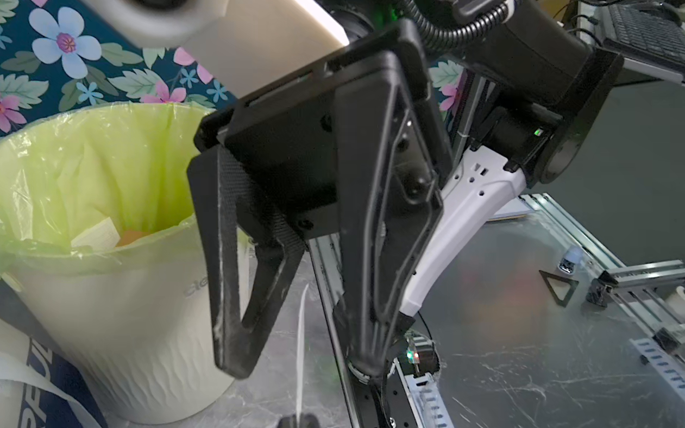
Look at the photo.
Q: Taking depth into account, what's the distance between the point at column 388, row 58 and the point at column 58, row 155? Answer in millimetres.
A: Around 427 mm.
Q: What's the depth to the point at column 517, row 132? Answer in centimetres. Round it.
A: Around 38 cm.
